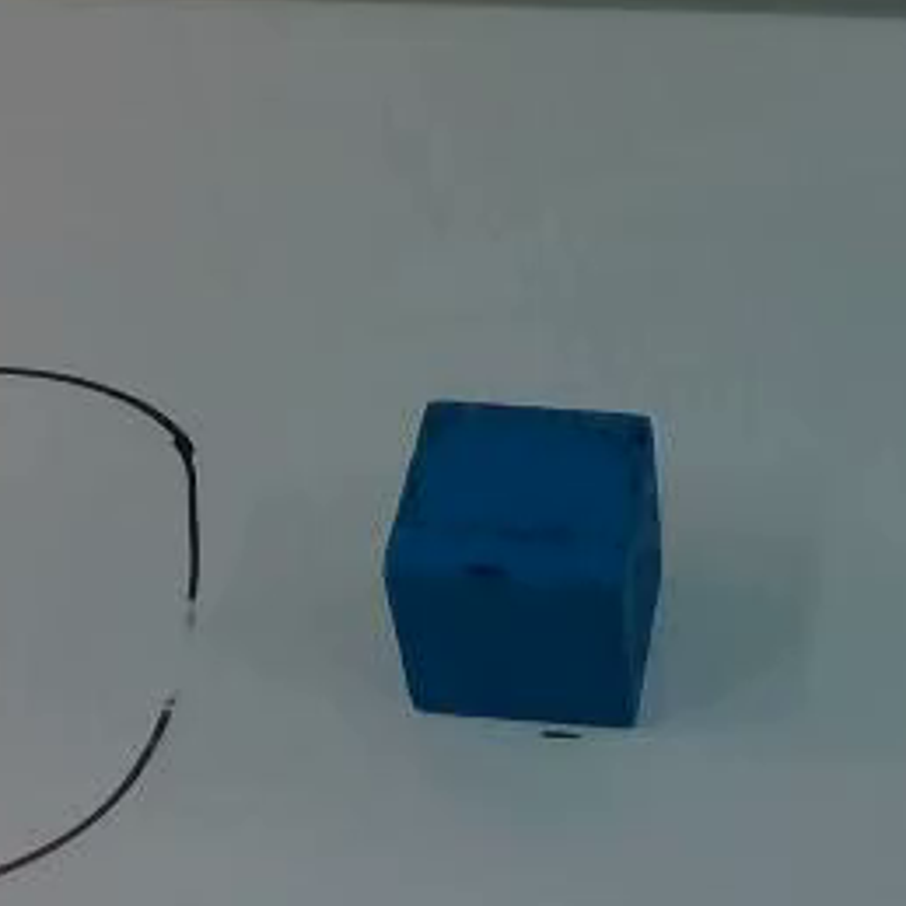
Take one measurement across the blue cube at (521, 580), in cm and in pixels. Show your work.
Physical size ~ 6.8 cm
Edges: (511, 720), (534, 406)
Size in pixels = sqrt((534 - 511)**2 + (720 - 406)**2) = 315 px
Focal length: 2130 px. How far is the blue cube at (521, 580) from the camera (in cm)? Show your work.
Depth = focal length * physical size / size in pixels = 2130 * 6.8 / 315 = 46.0 cm
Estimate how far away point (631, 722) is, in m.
0.462
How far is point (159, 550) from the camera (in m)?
0.501
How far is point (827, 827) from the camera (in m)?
0.445
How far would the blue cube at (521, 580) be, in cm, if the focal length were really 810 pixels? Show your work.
Depth = focal length * physical size / size in pixels = 810 * 6.8 / 315 = 17.5 cm
